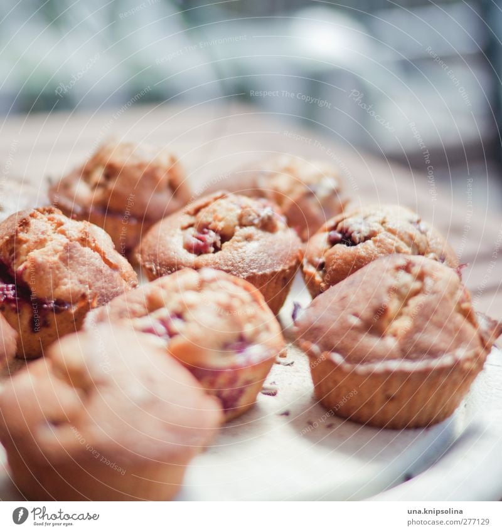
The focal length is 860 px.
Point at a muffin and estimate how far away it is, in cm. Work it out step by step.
Pixel: (394, 343)
Opposite edges: (311, 361), (492, 324)
Apparent span = √((492 - 311)² + (361 - 324)²) = 185 px
True span ≈ 7.0 cm
Distance from the camera = focal length · true span / apparent span = 860 · 7.0 / 185 = 32.5 cm
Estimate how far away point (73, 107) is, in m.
0.340
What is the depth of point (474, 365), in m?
0.329
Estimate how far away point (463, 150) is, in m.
0.356
